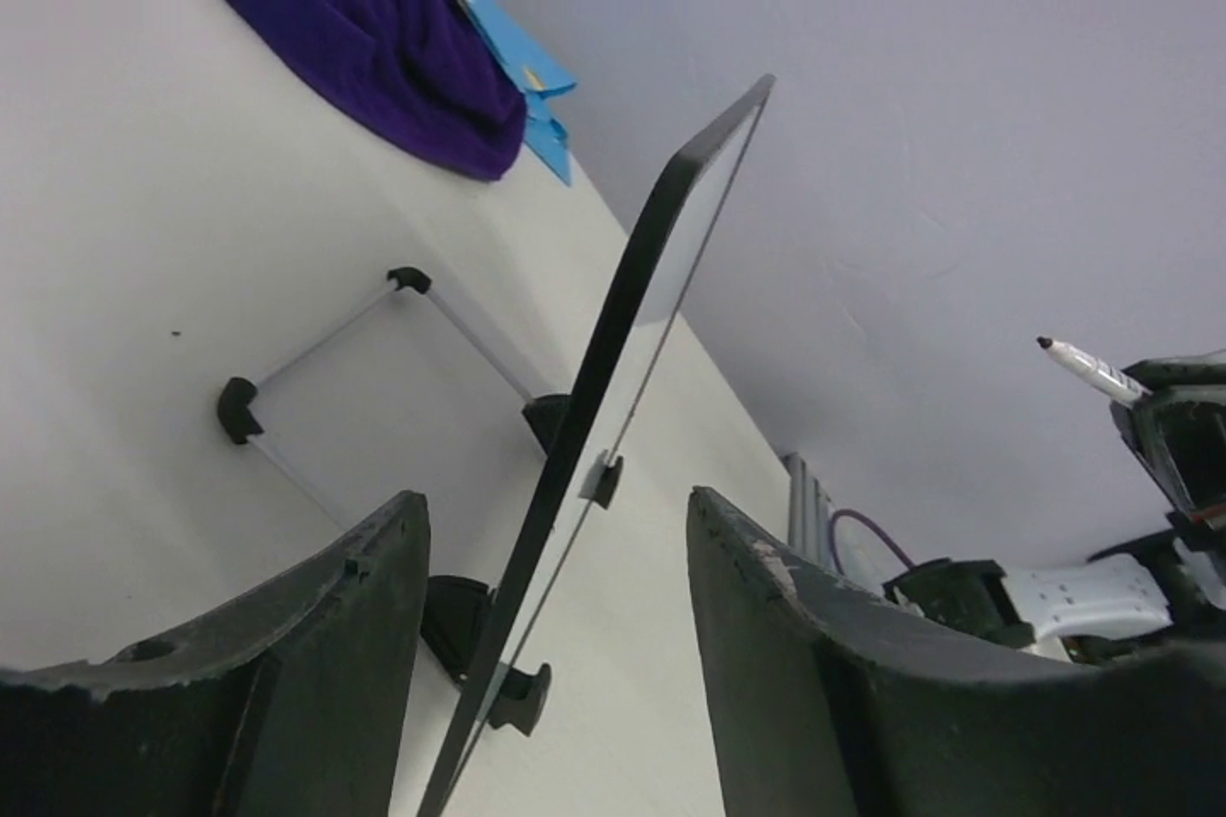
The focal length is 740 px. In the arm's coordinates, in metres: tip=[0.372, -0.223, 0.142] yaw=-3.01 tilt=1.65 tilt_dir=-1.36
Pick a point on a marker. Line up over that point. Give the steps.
Marker: pixel (1087, 366)
Spot straight below the gripper: (555, 502)
Offset right in the picture ≈ 0.192 m
Offset up in the picture ≈ 0.121 m
Picture right, in the arm's axes = (cos(yaw), sin(yaw)) = (cos(-3.01), sin(-3.01)) = (-0.991, -0.131)
Picture up, in the arm's axes = (-sin(yaw), cos(yaw)) = (0.131, -0.991)
Move = offset right × picture right + offset up × picture up = 0.192 × (-0.991, -0.131) + 0.121 × (0.131, -0.991) = (-0.174, -0.145) m
Target = tip + move = (0.372, -0.223) + (-0.174, -0.145) = (0.198, -0.368) m
Length of the move = √((-0.174)² + (-0.145)²) = 0.226 m
Lined up to begin with (within 0.02 m)? 0.226 ≥ 0.02, so no
